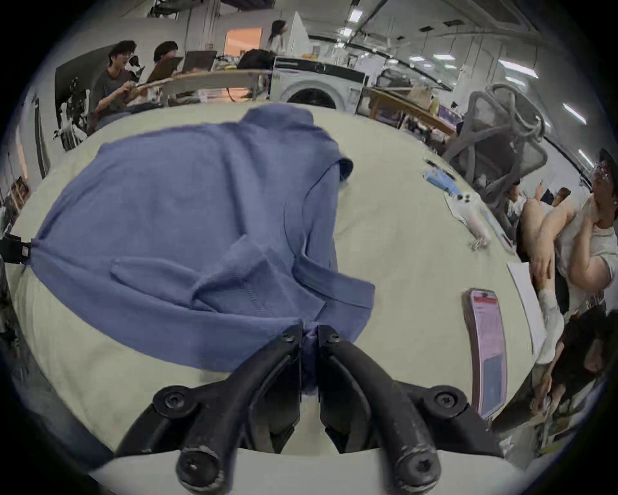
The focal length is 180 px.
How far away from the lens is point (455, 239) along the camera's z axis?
0.23 meters

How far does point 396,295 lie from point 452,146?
91.1 centimetres

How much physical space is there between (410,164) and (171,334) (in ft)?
1.73

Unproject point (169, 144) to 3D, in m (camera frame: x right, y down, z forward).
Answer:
(-0.262, -0.194, 0.241)

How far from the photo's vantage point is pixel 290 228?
16.9 centimetres

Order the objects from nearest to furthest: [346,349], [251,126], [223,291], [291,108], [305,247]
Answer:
1. [346,349]
2. [223,291]
3. [305,247]
4. [251,126]
5. [291,108]

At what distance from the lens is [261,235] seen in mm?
148

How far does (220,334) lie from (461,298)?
24.1 centimetres

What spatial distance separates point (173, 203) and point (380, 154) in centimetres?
41.5

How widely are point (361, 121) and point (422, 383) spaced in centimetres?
86.7

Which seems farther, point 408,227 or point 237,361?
point 408,227

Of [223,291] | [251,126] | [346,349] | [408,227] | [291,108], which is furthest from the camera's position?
[291,108]

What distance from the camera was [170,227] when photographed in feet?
0.45

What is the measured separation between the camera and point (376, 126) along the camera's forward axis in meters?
0.64

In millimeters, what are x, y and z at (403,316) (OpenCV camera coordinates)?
(82, 60, 138)

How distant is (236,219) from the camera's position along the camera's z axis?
15.6 centimetres

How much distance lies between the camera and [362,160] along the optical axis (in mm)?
318

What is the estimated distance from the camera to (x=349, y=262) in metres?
0.17

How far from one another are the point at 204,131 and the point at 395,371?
18.43 inches

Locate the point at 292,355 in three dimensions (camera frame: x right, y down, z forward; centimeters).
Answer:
(-0.8, 5.2, 7.9)

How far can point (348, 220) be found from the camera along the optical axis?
19.9 cm

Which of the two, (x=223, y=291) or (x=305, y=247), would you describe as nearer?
(x=223, y=291)

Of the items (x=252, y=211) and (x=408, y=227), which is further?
(x=408, y=227)
